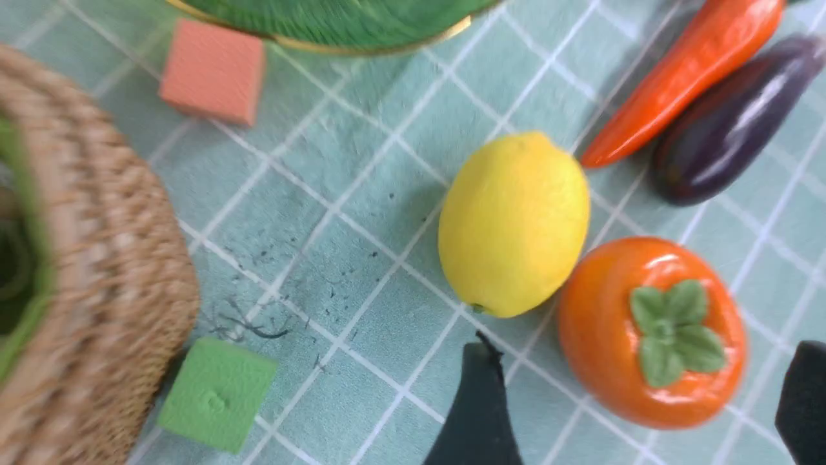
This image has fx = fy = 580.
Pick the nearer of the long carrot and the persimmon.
persimmon
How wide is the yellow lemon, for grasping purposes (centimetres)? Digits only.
6.4
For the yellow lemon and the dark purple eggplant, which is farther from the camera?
dark purple eggplant
